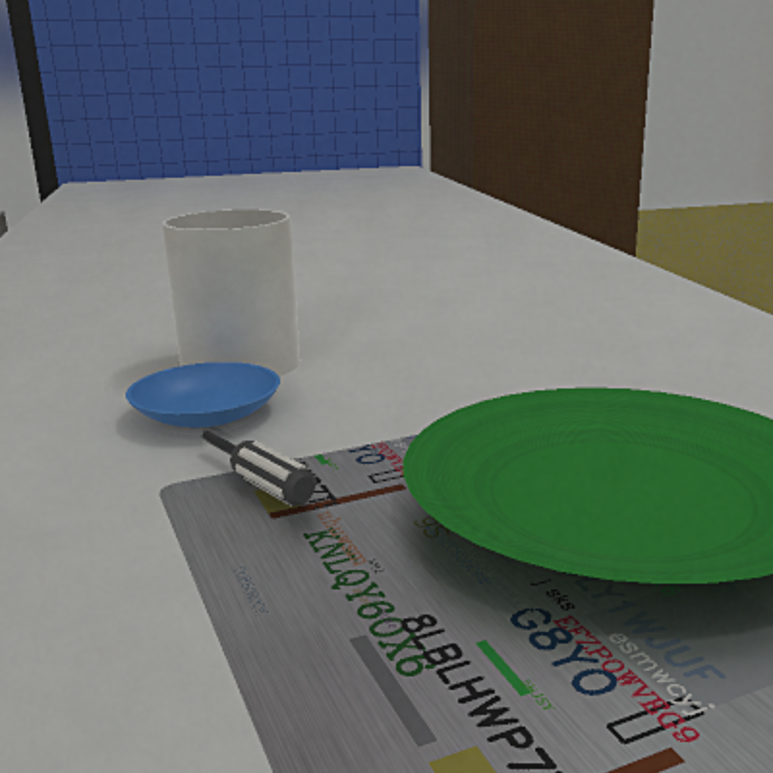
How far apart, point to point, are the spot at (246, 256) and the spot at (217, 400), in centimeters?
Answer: about 10.7 cm
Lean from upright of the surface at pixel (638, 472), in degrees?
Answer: about 90°
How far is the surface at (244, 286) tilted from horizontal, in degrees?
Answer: about 90°
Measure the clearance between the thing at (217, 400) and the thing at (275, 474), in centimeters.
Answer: about 1.5 cm
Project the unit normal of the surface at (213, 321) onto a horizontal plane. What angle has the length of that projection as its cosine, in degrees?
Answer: about 0°
